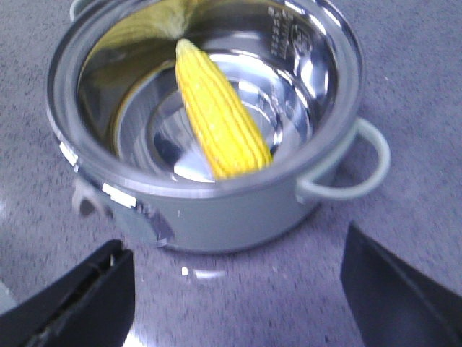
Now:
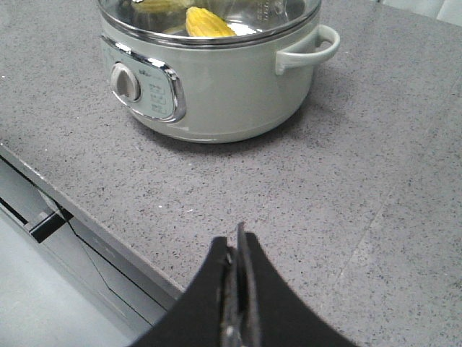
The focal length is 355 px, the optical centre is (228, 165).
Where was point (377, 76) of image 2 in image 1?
[426, 120]
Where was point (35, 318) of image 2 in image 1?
hidden
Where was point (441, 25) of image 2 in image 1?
out of view
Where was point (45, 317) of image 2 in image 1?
hidden
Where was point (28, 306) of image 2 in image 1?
hidden
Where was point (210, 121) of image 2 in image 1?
[207, 241]
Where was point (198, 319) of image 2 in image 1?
on the gripper
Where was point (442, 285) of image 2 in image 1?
out of view
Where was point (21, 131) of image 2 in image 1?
out of view
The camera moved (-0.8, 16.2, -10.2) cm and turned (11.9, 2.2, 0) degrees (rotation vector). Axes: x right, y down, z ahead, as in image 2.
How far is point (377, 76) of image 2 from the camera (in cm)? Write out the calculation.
Same point in image 1: (426, 120)
Lens distortion: small
Without the rotation = (426, 120) rotated by (-11.9, -2.2, 0) degrees = (408, 194)
Parallax in y = 194 - 76 = 118 px
Pixels from centre = 194 - 165 = 29 px
Depth = (focal length * move down - pixels from centre * move ahead) / parallax = (355 * 16.2 - 29 * (-10.2)) / 118 = (5751 - (-295.8)) / 118 = 6046.8 / 118 = 51.2 cm
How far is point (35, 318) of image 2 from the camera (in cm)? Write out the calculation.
Same point in image 1: hidden, so can't triangulate
Estimated depth ≈ 104.1 cm
